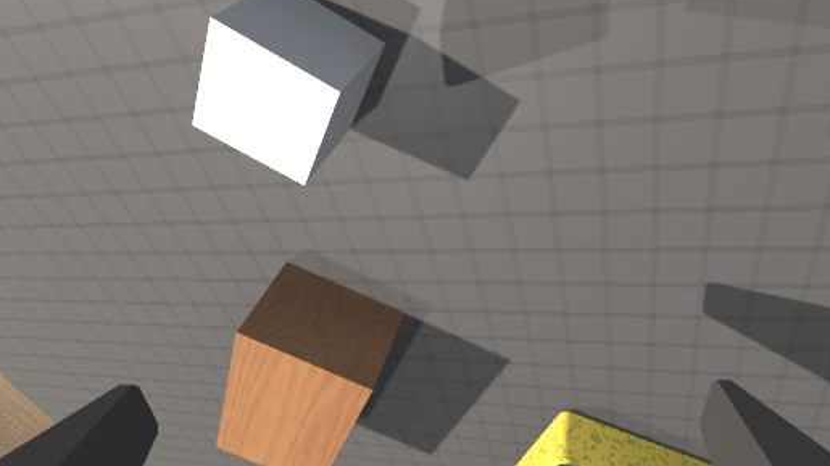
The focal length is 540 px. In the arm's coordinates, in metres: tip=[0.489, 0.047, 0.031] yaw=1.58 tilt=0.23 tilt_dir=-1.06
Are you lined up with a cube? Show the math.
Cube: at (282, 78)
Going straight down, the gripper lands at: (504, 158)
Error right in the picture ≈ -0.047 m
Error up in the picture ≈ 0.034 m
Picture right, in the arm's axes = (cos(yaw), sin(yaw)) = (cos(1.58), sin(1.58)) = (-0.009, 1.000)
Picture up, in the arm's axes = (-sin(yaw), cos(yaw)) = (-1.000, -0.009)
Move = error right * picture right + error up * picture up = -0.047 * (-0.009, 1.000) + 0.034 * (-1.000, -0.009) = (-0.034, -0.047) m
Goal = tip + move = (0.489, 0.047) + (-0.034, -0.047) = (0.455, 0.000) m
Length of the move = sqrt((-0.034)^2 + (-0.047)^2) = 0.058 m
Lined up (within 0.02 m)? 0.058 >= 0.02, so no
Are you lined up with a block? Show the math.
Block: at (303, 373)
Going straight down, the gripper lands at: (504, 158)
Error right in the picture ≈ -0.065 m
Error up in the picture ≈ -0.072 m
Picture right, in the arm's axes = (cos(yaw), sin(yaw)) = (cos(1.58), sin(1.58)) = (-0.009, 1.000)
Picture up, in the arm's axes = (-sin(yaw), cos(yaw)) = (-1.000, -0.009)
Move = error right * picture right + error up * picture up = -0.065 * (-0.009, 1.000) + (-0.072) * (-1.000, -0.009) = (0.073, -0.064) m
Goal = tip + move = (0.489, 0.047) + (0.073, -0.064) = (0.562, -0.017) m
Length of the move = sqrt(0.073^2 + (-0.064)^2) = 0.097 m
Lined up (within 0.02 m)? 0.097 >= 0.02, so no
